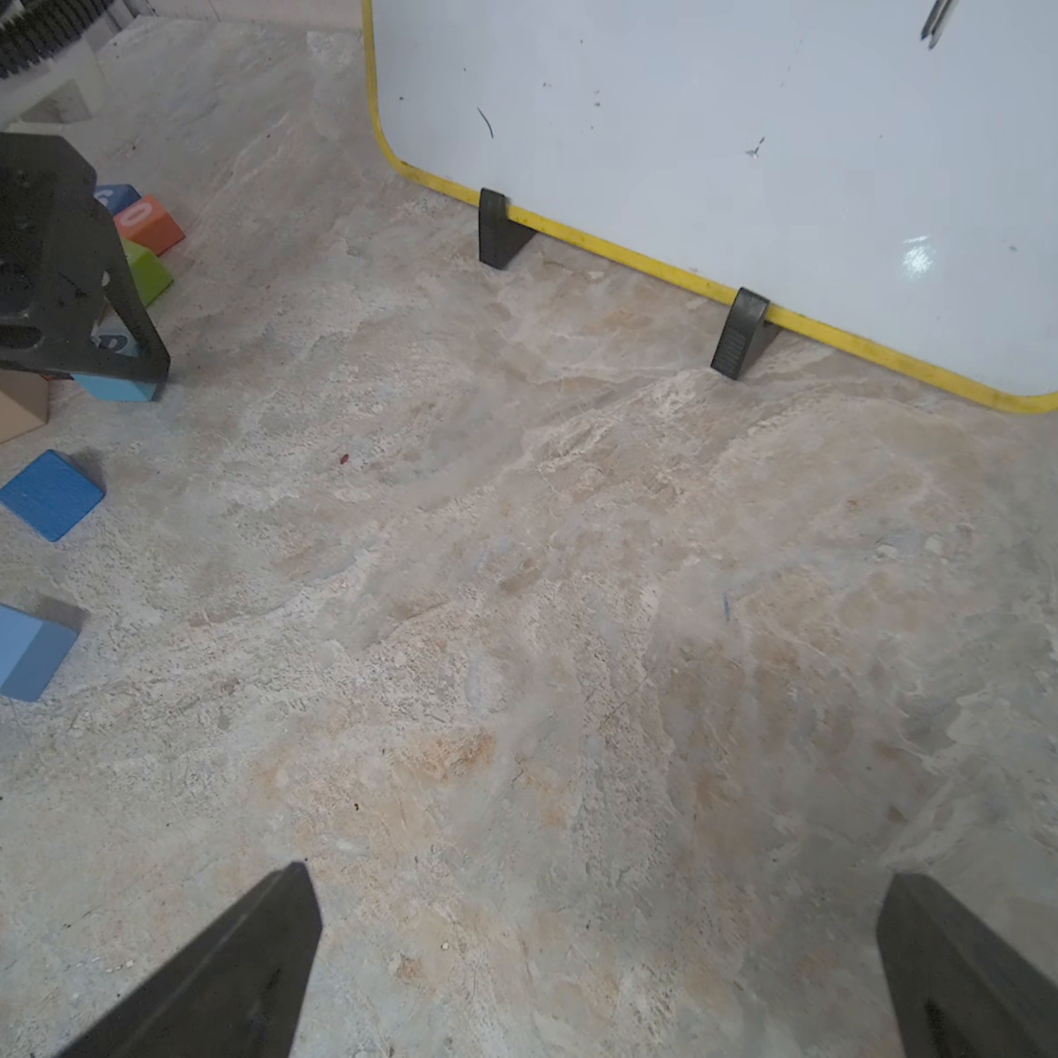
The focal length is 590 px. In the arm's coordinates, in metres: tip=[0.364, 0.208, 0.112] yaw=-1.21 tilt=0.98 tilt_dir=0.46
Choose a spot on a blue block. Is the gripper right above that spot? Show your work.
Blue block: at (48, 494)
Going straight down, the gripper lands at: (647, 911)
Gap right in the image ≈ -0.269 m
Gap up in the image ≈ 0.157 m
Image right, in the arm's axes = (cos(yaw), sin(yaw)) = (cos(-1.21), sin(-1.21)) = (0.353, -0.936)
Image up, in the arm's axes = (-sin(yaw), cos(yaw)) = (0.936, 0.353)
Move = gap right × image right + gap up × image up = -0.269 × (0.353, -0.936) + 0.157 × (0.936, 0.353) = (0.052, 0.307) m
Target = tip + move = (0.364, 0.208) + (0.052, 0.307) = (0.416, 0.515) m
Length of the move = √(0.052² + 0.307²) = 0.311 m
Lined up (within 0.02 m)? 0.311 ≥ 0.02, so no
